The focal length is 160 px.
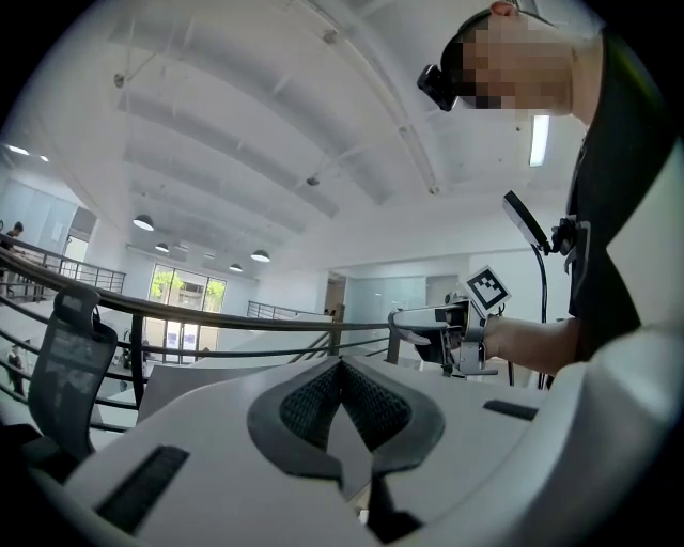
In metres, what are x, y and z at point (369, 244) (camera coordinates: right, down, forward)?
(0.604, -0.714, 3.580)

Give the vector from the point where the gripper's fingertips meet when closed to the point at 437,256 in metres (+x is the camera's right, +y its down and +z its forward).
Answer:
(1.711, -0.393, 2.560)

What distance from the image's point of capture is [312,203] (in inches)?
151.80

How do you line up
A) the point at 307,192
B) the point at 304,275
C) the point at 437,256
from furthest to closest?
1. the point at 304,275
2. the point at 307,192
3. the point at 437,256

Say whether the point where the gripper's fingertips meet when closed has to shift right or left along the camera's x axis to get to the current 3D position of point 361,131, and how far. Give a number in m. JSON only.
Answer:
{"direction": "right", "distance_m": 0.294}

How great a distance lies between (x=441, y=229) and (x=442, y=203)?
0.567 metres

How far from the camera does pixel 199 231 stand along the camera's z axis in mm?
5056

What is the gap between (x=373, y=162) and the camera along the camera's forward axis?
8.476 ft

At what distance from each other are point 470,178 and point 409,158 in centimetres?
127.7

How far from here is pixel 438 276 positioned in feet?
14.405

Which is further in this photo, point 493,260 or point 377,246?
point 377,246

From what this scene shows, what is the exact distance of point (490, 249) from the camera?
208.1 cm

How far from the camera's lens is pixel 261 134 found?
2159mm

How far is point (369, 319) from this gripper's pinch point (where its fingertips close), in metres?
5.544

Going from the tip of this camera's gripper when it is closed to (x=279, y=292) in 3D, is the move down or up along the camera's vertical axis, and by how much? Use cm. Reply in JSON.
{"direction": "down", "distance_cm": 55.6}

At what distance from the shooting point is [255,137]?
2.219 meters

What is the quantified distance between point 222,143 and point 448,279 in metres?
6.344

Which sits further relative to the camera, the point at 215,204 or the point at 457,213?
the point at 215,204

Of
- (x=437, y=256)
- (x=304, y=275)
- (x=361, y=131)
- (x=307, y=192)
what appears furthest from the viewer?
(x=304, y=275)

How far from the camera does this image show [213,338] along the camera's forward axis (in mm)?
6465

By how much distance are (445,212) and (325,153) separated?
240.4cm

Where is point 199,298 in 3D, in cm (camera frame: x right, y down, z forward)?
(-620.4, 99.6, 564.5)

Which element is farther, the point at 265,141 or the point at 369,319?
the point at 369,319

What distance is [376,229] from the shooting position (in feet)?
11.584

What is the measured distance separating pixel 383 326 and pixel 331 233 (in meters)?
2.933

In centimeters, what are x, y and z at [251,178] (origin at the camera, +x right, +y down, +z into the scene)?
(-217.6, -232.8, 324.8)

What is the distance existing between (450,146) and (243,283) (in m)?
8.005
